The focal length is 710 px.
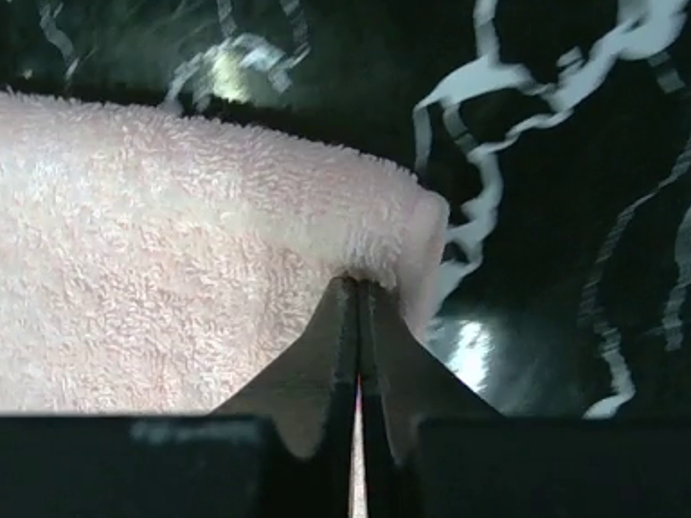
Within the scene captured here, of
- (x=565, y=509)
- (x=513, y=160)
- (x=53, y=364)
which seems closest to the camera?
(x=565, y=509)

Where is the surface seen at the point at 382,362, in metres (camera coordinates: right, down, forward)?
(0.005, 0.014, 0.099)

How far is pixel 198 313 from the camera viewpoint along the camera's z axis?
15.6cm

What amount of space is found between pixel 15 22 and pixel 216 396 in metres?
0.092

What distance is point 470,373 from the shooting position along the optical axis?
0.518 feet

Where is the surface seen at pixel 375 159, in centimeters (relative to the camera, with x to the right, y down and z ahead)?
(0.6, -2.0, 14.2)

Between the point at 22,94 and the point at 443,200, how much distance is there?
0.095 m

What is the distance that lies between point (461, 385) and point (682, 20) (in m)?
0.078

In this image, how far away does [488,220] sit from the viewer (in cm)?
14.2

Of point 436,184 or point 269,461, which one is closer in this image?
point 269,461

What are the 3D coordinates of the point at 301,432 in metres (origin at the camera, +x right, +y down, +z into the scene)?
(-0.004, 0.018, 0.074)

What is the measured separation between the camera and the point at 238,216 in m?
0.146

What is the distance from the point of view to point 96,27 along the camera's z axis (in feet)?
0.471

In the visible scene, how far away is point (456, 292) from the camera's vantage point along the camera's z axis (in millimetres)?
150

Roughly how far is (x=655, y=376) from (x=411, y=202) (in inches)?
2.54

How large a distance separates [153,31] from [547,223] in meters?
0.089

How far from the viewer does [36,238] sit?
6.20 inches

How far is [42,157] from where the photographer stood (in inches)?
5.92

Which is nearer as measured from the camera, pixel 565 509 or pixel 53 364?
pixel 565 509

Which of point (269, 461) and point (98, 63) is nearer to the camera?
point (269, 461)

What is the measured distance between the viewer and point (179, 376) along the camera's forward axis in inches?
6.40

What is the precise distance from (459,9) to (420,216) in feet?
0.131

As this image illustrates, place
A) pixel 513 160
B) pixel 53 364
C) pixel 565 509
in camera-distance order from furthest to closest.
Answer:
pixel 53 364, pixel 513 160, pixel 565 509
